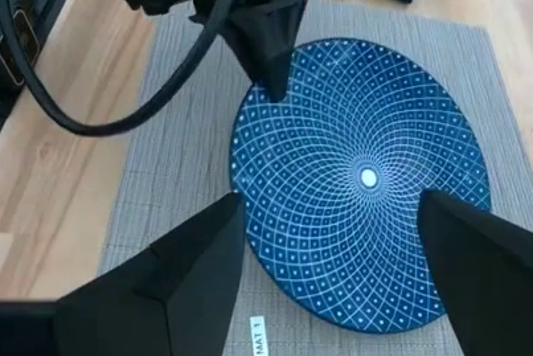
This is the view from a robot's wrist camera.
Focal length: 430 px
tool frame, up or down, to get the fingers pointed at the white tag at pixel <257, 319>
Down

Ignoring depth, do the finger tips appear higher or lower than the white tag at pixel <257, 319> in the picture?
Higher

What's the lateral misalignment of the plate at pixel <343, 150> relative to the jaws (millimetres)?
33 millimetres to the right

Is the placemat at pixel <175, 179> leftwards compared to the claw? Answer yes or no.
Yes

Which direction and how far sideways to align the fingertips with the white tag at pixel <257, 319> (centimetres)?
3.2 centimetres to the left

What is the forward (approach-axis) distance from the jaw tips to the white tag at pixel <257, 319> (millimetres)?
125 millimetres

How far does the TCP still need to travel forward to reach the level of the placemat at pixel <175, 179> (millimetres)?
191 millimetres

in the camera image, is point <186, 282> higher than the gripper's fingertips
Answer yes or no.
No

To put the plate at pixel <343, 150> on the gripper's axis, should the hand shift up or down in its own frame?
Down

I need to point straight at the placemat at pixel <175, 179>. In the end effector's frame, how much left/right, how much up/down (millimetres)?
96 millimetres to the left, 88 millimetres down

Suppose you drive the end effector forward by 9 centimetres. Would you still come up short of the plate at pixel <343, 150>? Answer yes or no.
Yes

